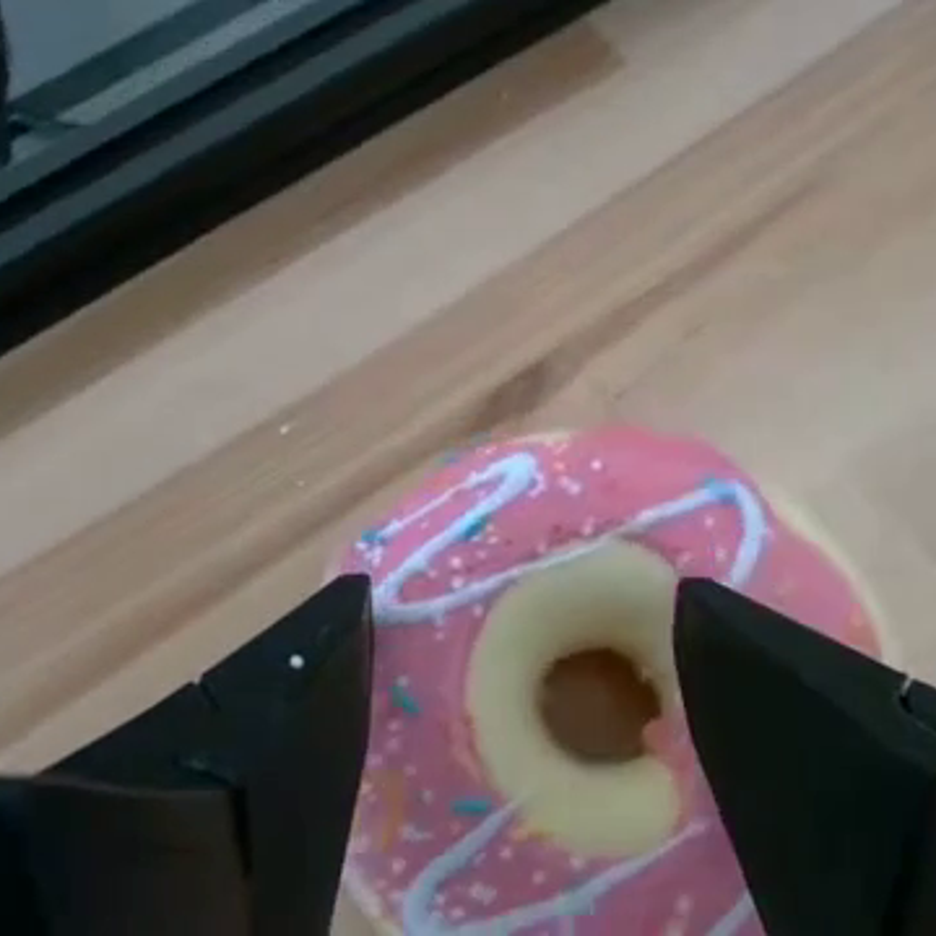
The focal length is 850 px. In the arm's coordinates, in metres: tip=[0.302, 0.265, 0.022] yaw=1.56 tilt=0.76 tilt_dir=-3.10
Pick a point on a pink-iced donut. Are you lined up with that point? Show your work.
Pink-iced donut: pixel (516, 841)
Spot straight below the gripper: (529, 623)
Offset right in the image ≈ -0.003 m
Offset up in the image ≈ -0.026 m
Image right, in the arm's axes = (cos(yaw), sin(yaw)) = (cos(1.56), sin(1.56)) = (0.011, 1.000)
Image up, in the arm's axes = (-sin(yaw), cos(yaw)) = (-1.000, 0.011)
Move = offset right × image right + offset up × image up = -0.003 × (0.011, 1.000) + (-0.026) × (-1.000, 0.011) = (0.026, -0.003) m
Target = tip + move = (0.302, 0.265) + (0.026, -0.003) = (0.328, 0.262) m
Distance to move = √(0.026² + (-0.003)²) = 0.026 m
Lined up (within 0.02 m)? 0.026 ≥ 0.02, so no
